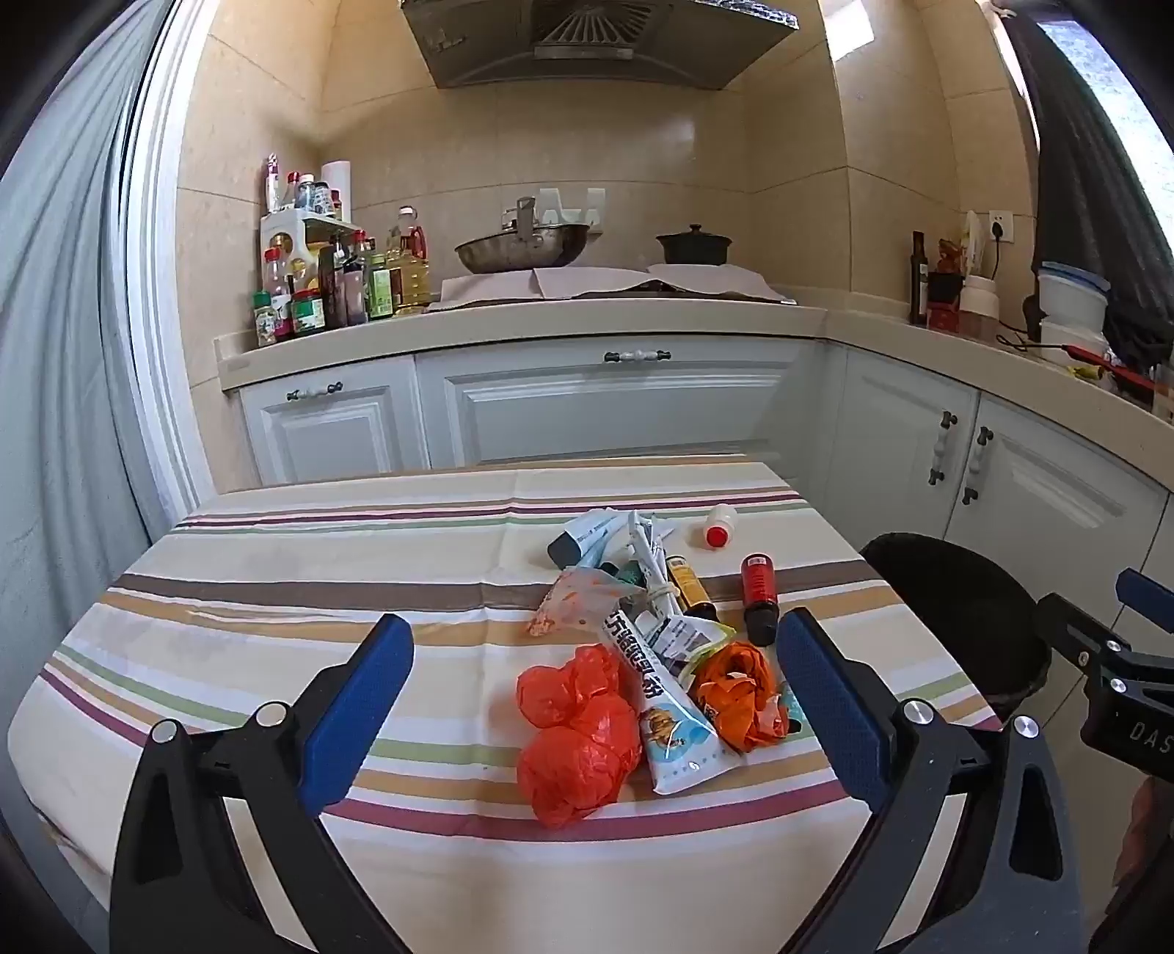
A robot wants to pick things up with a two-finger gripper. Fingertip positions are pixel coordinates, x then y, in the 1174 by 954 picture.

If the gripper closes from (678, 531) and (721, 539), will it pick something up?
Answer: No

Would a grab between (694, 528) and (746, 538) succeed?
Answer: Yes

